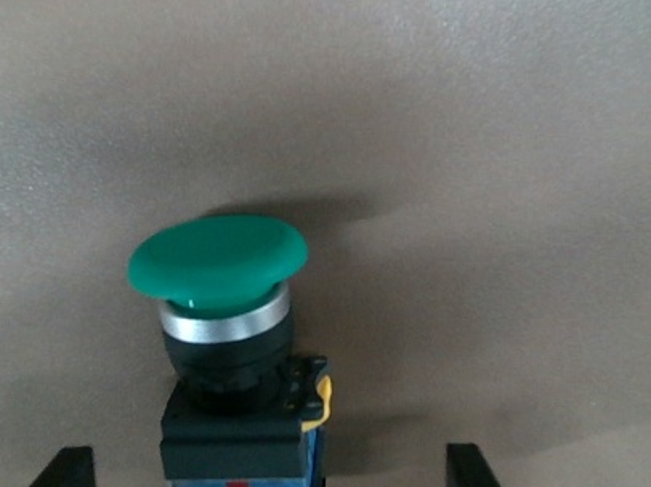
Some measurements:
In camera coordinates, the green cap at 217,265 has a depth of 13.7 centimetres.
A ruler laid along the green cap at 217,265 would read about 4.0 centimetres.
